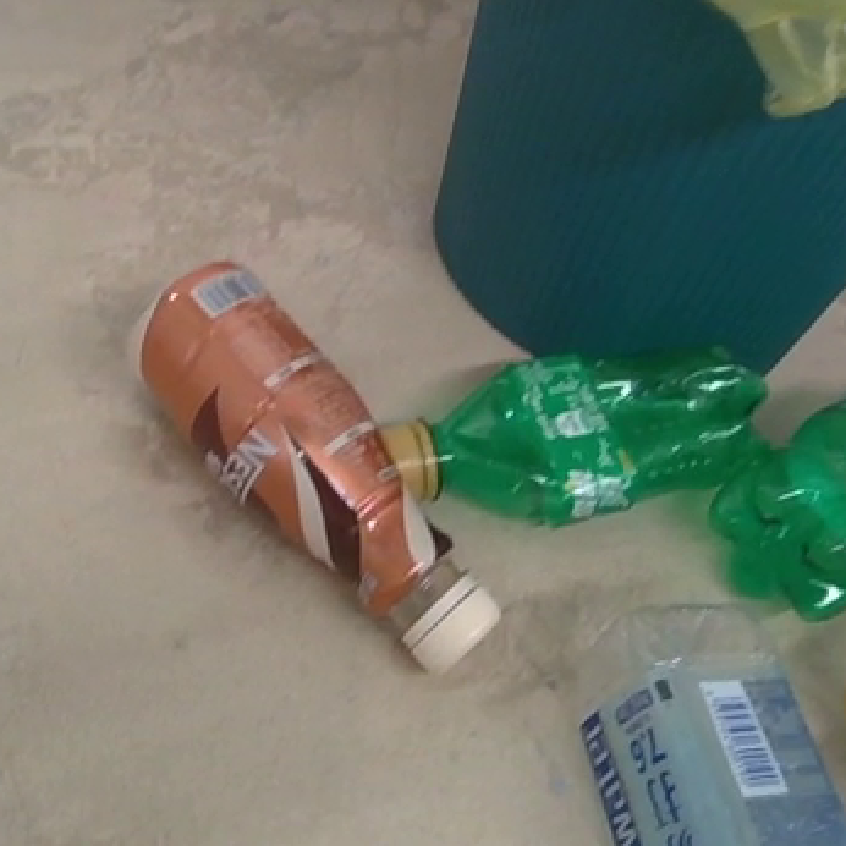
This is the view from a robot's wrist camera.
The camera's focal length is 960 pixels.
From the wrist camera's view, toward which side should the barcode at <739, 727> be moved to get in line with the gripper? Left
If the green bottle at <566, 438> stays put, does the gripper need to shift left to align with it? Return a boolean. False
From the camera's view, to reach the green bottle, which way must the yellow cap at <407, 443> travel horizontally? Right
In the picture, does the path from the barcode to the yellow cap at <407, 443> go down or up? Up
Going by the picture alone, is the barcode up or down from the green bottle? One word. Down
